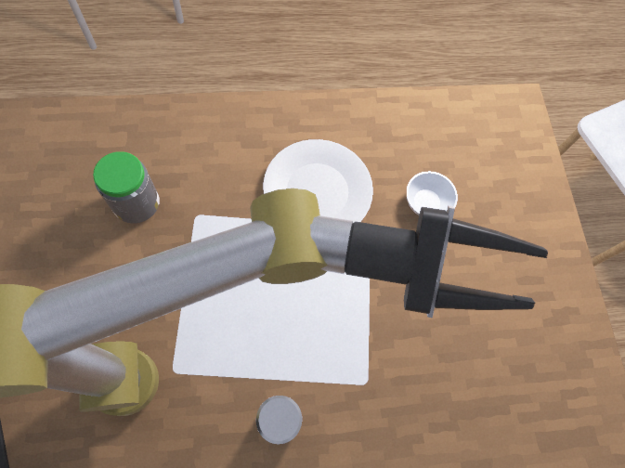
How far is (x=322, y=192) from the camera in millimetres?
980

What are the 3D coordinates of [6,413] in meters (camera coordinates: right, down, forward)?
(-0.488, 0.286, 0.798)

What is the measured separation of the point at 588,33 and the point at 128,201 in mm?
2372

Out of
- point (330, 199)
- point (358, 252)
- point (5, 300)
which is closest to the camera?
point (5, 300)

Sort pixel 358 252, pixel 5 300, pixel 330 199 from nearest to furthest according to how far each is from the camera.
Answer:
pixel 5 300 → pixel 358 252 → pixel 330 199

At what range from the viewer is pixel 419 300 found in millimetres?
555

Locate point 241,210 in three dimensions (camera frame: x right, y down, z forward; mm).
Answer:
(-134, -45, 958)

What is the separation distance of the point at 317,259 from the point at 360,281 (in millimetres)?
394

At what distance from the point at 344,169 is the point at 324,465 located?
54.1 centimetres

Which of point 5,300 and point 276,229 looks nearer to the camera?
point 5,300

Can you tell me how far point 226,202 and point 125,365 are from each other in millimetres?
359

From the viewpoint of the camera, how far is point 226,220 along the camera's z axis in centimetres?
94.8

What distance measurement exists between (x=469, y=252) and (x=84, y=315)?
2.352ft

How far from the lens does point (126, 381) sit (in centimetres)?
72.0

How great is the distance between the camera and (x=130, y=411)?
2.569 feet

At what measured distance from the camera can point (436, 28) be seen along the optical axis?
230.0 cm

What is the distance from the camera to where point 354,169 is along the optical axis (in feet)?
3.26

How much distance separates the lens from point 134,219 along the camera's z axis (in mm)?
911

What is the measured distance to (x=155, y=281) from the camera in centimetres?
49.0

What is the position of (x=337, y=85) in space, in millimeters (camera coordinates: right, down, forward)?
(106, -627, 2141)

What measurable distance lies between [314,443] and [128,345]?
0.34 meters
